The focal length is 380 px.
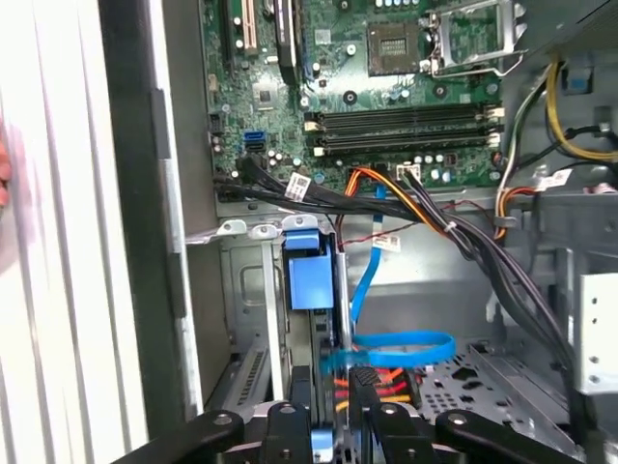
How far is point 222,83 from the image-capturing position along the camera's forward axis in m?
0.323

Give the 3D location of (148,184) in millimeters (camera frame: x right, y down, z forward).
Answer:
(-73, -25, 175)

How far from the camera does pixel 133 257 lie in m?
0.178

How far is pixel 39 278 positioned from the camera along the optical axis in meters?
0.363

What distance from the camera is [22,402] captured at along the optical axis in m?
0.375

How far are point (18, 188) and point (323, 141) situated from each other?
28.9 centimetres

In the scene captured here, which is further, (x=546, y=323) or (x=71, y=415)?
(x=71, y=415)

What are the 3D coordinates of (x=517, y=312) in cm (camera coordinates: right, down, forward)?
(12.7, 4.5, 23.0)

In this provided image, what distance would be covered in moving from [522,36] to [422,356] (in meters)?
0.259

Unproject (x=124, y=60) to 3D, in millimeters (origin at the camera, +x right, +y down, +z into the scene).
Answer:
(-82, -80, 170)

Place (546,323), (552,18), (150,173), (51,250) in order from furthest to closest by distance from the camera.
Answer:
(51,250)
(552,18)
(546,323)
(150,173)

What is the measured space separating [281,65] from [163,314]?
0.180 metres

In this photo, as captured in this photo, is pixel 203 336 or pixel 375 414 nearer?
pixel 375 414

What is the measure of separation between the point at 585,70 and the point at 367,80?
0.188 m

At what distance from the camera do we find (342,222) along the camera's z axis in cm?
30.8

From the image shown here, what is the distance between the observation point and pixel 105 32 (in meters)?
0.169

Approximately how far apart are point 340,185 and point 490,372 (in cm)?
19.4

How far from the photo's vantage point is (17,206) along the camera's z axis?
0.357 meters

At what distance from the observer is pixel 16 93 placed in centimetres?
34.7

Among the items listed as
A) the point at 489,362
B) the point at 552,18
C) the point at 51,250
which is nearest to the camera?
the point at 552,18

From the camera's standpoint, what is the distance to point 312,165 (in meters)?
0.326

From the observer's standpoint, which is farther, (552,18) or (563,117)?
(563,117)

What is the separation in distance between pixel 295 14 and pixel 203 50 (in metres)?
0.106
